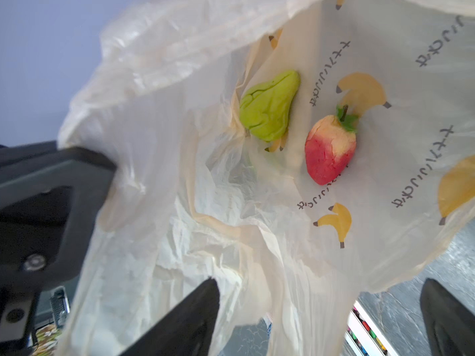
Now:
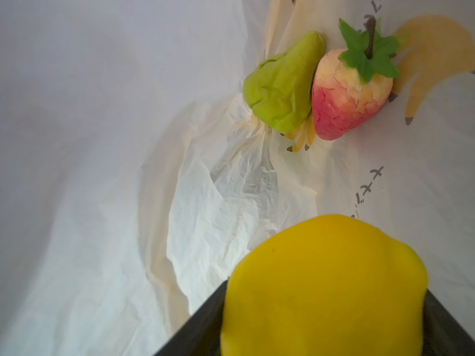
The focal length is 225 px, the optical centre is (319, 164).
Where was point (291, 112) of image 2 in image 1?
[282, 126]
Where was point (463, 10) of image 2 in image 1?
[388, 72]
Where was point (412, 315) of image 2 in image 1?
moved
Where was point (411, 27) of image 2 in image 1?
[362, 78]
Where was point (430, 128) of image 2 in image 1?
[375, 135]
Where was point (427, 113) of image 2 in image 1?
[374, 126]
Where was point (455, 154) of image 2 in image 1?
[390, 149]
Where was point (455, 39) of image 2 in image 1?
[385, 87]
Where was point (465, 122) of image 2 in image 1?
[394, 131]
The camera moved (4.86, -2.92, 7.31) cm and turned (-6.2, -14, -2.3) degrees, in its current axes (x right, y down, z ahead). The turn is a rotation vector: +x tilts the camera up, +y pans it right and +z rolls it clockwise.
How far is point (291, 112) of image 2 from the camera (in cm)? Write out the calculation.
Match in image 1: (282, 126)
Lens distortion: small
Corrected for the turn = (282, 126) rotated by (6.2, 14, 2.3) degrees = (339, 100)
Parallax in x = 339 - 291 = 48 px
Pixels from centre = 339 - 319 = 20 px
Depth = (focal length * move right - pixels from centre * move ahead) / parallax = (225 * 4.86 - 20 * 7.31) / 48 = (1093.5 - 146.2) / 48 = 947.3 / 48 = 19.7 cm
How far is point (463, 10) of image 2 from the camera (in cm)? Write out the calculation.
Match in image 1: (388, 72)
Lens distortion: small, but non-square pixels can throw off triangulation
Estimated depth: about 11.8 cm
